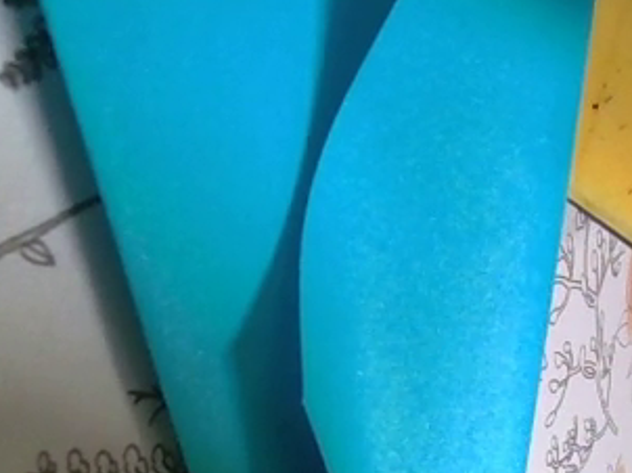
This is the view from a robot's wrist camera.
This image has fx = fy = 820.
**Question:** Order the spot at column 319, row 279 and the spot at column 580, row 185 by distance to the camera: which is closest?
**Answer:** The spot at column 319, row 279

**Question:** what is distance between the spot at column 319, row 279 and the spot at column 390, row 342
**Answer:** Approx. 0.011 meters

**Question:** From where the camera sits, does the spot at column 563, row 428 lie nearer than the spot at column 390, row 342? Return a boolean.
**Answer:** False

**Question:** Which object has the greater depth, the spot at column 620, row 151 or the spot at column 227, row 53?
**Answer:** The spot at column 620, row 151

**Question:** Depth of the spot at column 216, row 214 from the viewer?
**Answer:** Approx. 0.066 meters

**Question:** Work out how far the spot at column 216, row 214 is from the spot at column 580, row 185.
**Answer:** Approx. 0.064 meters

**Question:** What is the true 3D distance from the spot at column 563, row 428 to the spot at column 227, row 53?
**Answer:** Approx. 0.135 meters

